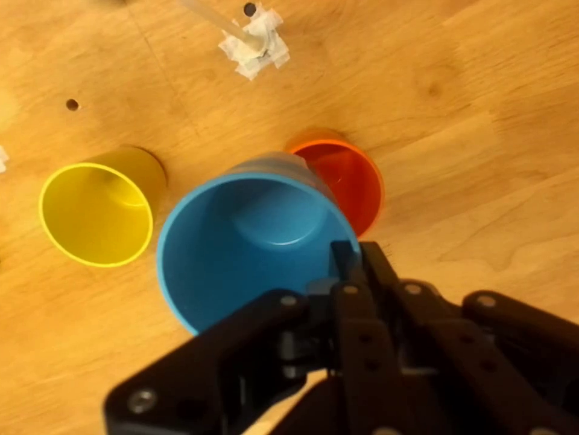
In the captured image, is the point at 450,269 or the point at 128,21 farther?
the point at 450,269

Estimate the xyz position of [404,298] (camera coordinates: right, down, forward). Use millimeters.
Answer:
(32, 23, 126)

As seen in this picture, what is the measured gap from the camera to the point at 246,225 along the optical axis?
24.7 cm

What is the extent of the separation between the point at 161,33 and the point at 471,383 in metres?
0.322

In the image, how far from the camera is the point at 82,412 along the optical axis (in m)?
0.484

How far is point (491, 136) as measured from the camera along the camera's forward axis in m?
0.359

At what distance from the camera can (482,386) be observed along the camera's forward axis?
0.084m

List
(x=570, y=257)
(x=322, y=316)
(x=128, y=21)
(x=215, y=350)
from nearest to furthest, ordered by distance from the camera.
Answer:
(x=215, y=350) → (x=322, y=316) → (x=128, y=21) → (x=570, y=257)

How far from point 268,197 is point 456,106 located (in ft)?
0.634

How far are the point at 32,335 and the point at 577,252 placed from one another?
0.526m

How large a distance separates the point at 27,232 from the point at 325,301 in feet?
1.193

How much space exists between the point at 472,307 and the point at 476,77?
272 millimetres

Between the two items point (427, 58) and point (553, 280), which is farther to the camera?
point (553, 280)

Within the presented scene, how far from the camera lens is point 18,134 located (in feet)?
1.172

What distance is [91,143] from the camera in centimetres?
36.0

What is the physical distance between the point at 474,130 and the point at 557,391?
28.7 cm

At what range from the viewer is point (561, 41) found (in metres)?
0.331

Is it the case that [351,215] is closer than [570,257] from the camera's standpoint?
Yes

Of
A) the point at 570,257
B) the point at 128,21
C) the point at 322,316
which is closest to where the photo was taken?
the point at 322,316

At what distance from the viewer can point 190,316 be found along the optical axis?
0.564 ft

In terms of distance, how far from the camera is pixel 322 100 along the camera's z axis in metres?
0.347

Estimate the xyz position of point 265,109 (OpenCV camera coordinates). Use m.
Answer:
(-0.019, -0.085, 0.350)

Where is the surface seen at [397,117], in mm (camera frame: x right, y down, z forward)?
(85, -79, 353)
